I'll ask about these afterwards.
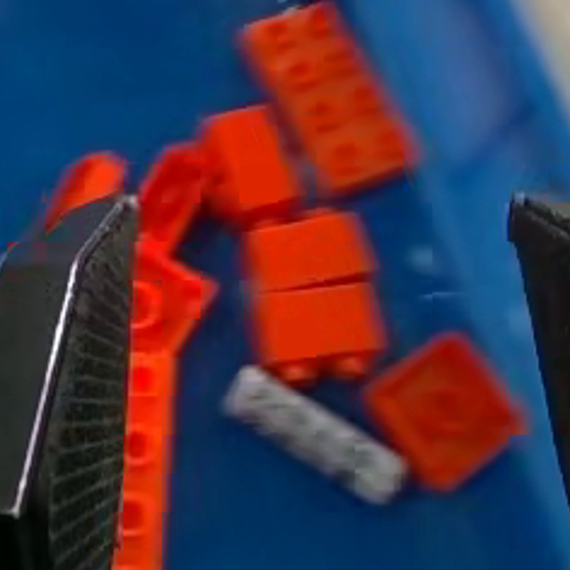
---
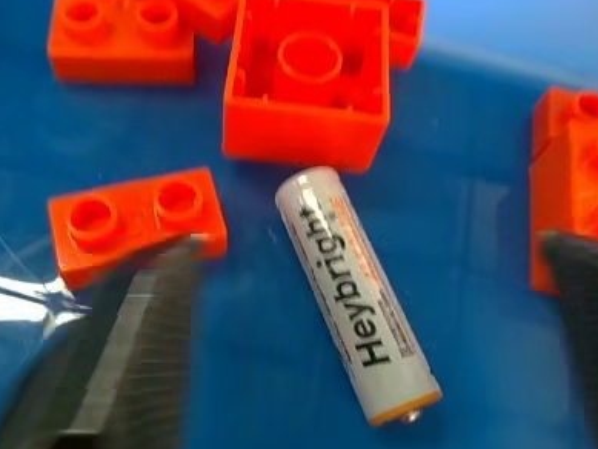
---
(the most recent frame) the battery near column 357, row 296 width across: 0.6 in.
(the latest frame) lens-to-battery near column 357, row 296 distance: 4.9 in.
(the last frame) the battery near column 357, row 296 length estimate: 2.1 in.
